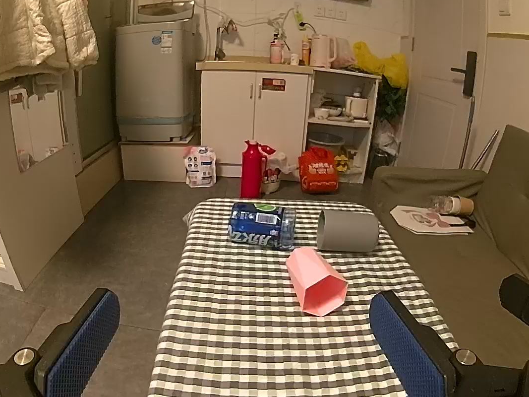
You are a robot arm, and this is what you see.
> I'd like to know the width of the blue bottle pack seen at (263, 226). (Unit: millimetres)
73mm.
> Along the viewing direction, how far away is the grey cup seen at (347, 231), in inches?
19.5in.
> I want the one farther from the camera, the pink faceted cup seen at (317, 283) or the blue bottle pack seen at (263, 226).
The blue bottle pack.
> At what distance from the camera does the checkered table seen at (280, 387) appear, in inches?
11.4in.
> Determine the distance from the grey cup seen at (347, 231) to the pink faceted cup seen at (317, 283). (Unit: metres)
0.162m.
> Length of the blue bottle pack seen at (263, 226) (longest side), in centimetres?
11.2cm.
